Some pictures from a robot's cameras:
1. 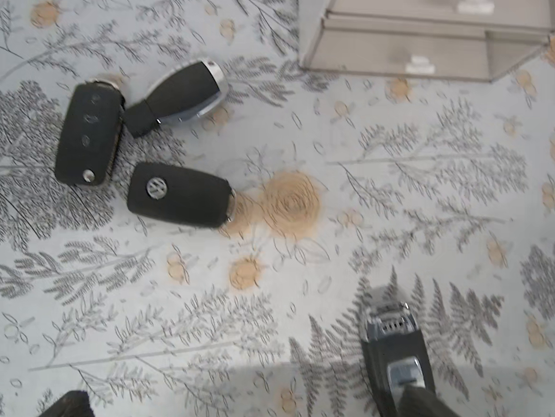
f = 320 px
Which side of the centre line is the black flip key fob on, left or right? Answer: left
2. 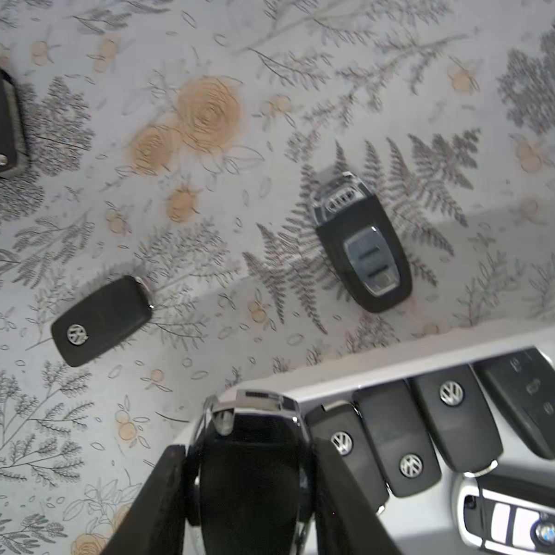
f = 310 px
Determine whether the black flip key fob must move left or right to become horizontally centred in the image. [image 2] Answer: left
